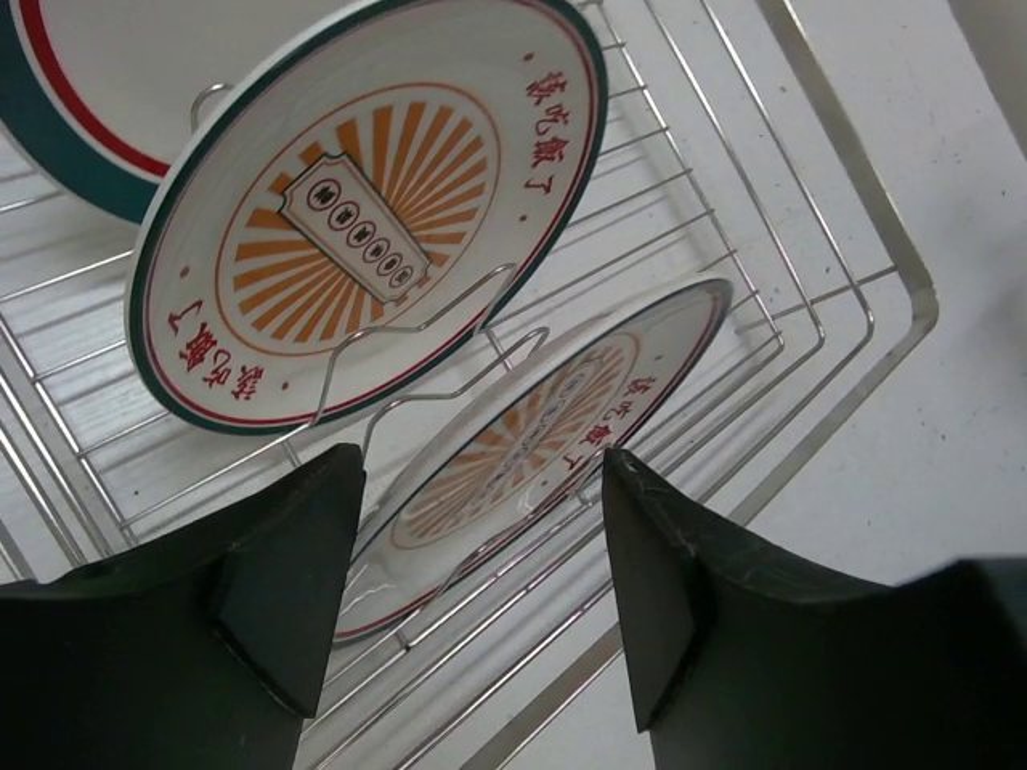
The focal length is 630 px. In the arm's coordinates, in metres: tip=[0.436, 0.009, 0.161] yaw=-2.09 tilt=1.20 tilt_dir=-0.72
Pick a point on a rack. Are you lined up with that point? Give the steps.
Rack: at (726, 103)
Going straight down, the gripper lands at: (334, 509)
Gap right in the picture ≈ 0.268 m
Gap up in the picture ≈ 0.312 m
Picture right, in the arm's axes = (cos(yaw), sin(yaw)) = (cos(-2.09), sin(-2.09)) = (-0.496, -0.868)
Picture up, in the arm's axes = (-sin(yaw), cos(yaw)) = (0.868, -0.496)
Move = gap right · picture right + gap up · picture up = 0.268 · (-0.496, -0.868) + 0.312 · (0.868, -0.496) = (0.138, -0.387) m
New position = tip + move = (0.436, 0.009) + (0.138, -0.387) = (0.574, -0.378) m
Length of the move = √(0.138² + (-0.387)²) = 0.411 m
Lined up (within 0.02 m)? 0.411 ≥ 0.02, so no
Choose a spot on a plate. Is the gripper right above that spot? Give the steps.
Plate: at (408, 153)
Going straight down, the gripper lands at: (334, 509)
Gap right in the picture ≈ -0.013 m, ignoring height (the point only appears right of the landing spot because of the viewpoint)
Gap up in the picture ≈ 0.099 m
Picture right, in the arm's axes = (cos(yaw), sin(yaw)) = (cos(-2.09), sin(-2.09)) = (-0.496, -0.868)
Picture up, in the arm's axes = (-sin(yaw), cos(yaw)) = (0.868, -0.496)
Move = gap right · picture right + gap up · picture up = -0.013 · (-0.496, -0.868) + 0.099 · (0.868, -0.496) = (0.092, -0.038) m
New position = tip + move = (0.436, 0.009) + (0.092, -0.038) = (0.528, -0.029) m
Length of the move = √(0.092² + (-0.038)²) = 0.100 m
Lined up (within 0.02 m)? 0.100 ≥ 0.02, so no
